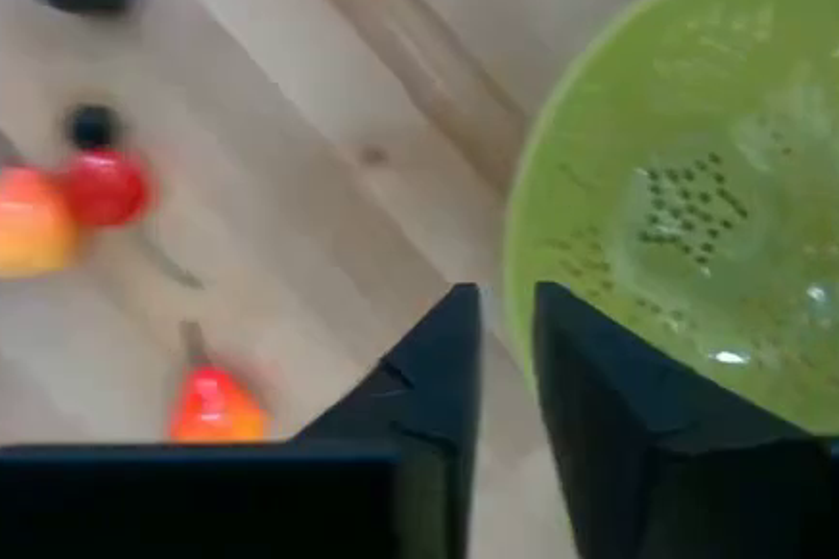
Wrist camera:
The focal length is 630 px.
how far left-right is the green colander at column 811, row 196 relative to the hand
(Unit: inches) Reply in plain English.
Centering the tool tip on the green colander at column 811, row 196 calls for a sideways translation of 4.1 inches right.
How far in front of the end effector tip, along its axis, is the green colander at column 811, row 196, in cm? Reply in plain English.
The remaining forward travel before the fingers are even with the green colander at column 811, row 196 is 9.8 centimetres.
